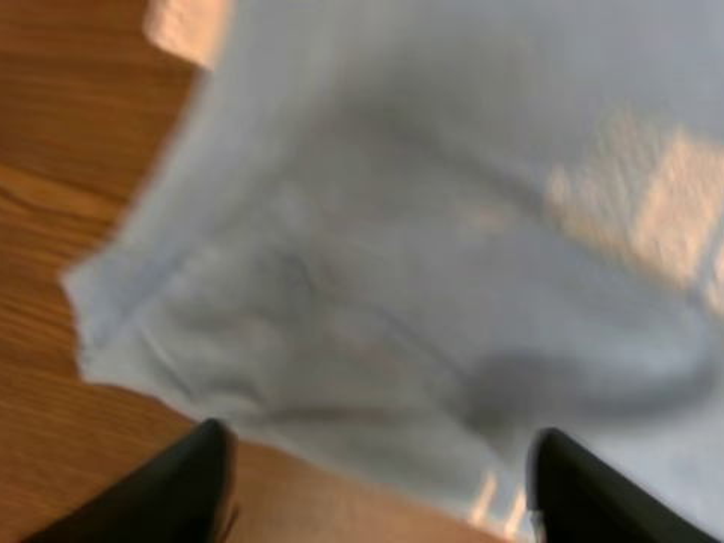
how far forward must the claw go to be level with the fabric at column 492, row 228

about 3.8 in

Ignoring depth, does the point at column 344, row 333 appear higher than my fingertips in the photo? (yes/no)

yes

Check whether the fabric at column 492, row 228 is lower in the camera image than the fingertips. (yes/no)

no

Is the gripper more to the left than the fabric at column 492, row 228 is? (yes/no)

yes

